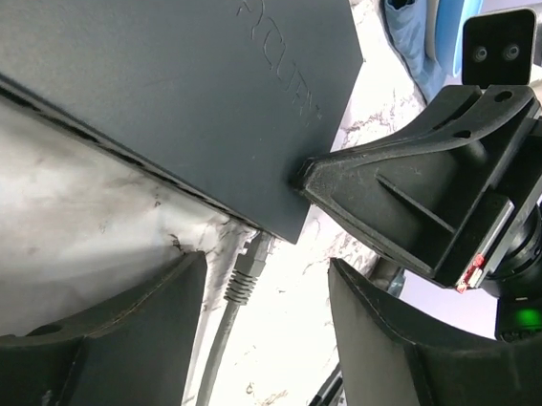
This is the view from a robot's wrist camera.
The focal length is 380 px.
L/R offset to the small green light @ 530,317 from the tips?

0.173 meters to the right

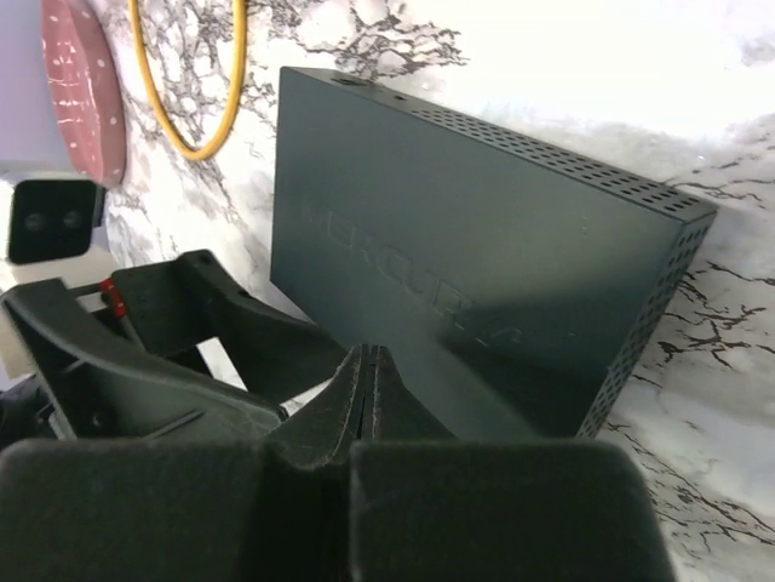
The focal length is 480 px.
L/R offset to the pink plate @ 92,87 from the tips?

0.247 meters to the left

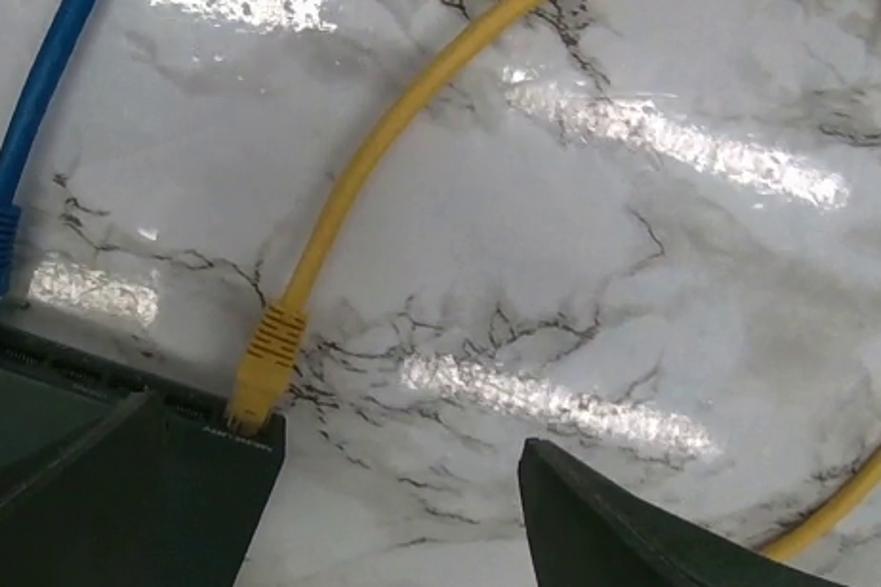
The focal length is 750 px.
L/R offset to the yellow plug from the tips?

0.018 meters to the left

